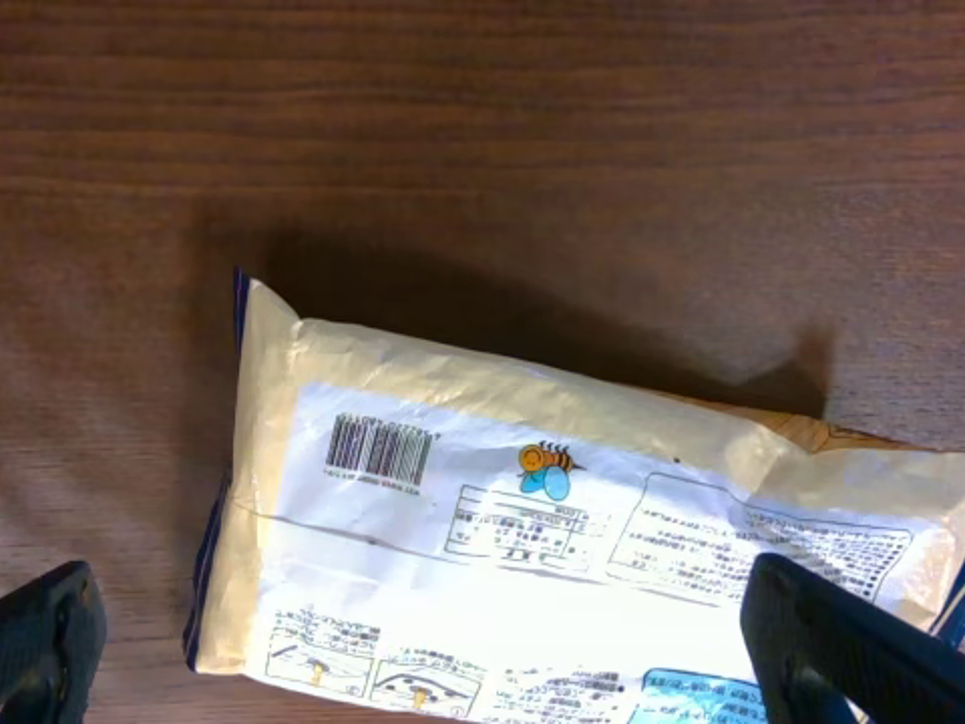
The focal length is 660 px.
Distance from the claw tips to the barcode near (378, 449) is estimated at 0.07 m.
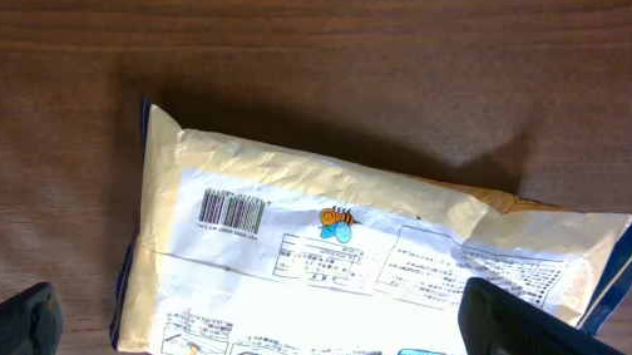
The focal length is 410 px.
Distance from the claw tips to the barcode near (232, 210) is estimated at 0.07 m.
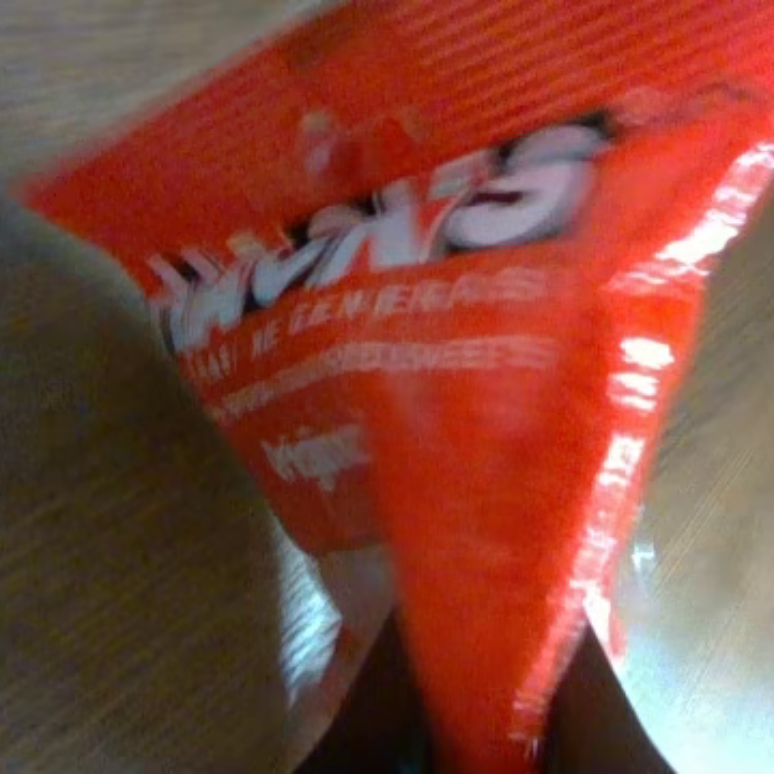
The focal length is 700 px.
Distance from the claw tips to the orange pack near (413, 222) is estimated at 0.06 m.
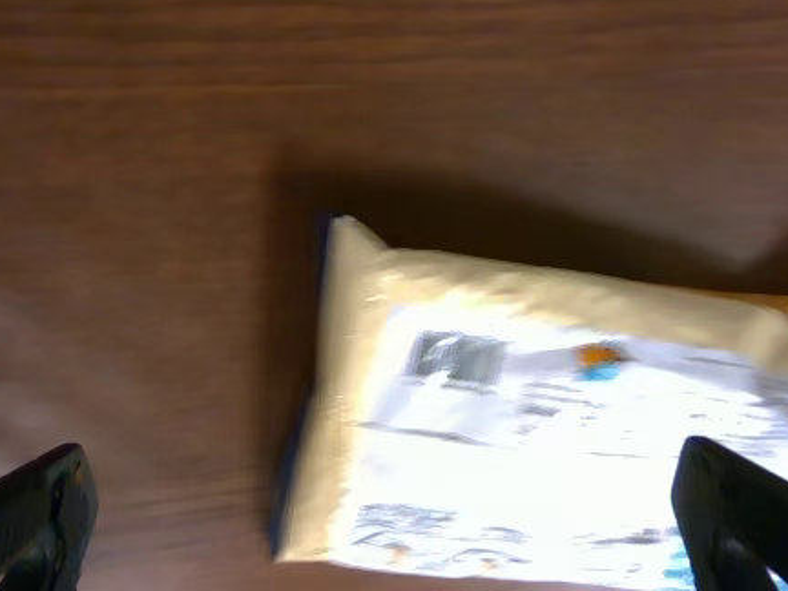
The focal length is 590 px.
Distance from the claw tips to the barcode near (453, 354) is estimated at 0.08 m.
